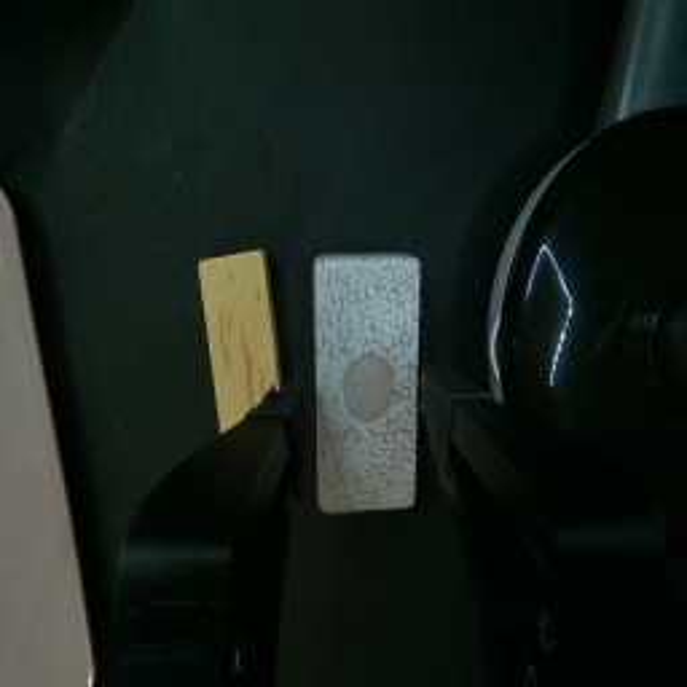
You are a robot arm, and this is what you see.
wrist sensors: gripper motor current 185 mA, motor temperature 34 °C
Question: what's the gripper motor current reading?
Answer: 185 mA

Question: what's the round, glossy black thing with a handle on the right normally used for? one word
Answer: cooking

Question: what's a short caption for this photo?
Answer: gripper over a pale patterned block

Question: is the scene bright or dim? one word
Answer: dim

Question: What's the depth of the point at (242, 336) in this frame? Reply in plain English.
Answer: About 16 cm from the camera.

